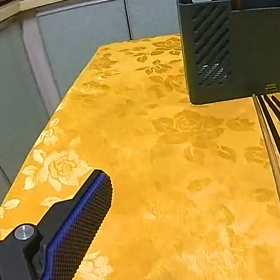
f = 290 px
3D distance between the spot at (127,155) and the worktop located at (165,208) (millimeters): 84
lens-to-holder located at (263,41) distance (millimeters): 295
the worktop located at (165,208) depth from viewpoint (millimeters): 236
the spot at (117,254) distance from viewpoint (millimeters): 209
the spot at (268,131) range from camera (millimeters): 280
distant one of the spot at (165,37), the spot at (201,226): spot at (165,37)
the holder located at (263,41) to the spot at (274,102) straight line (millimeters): 77
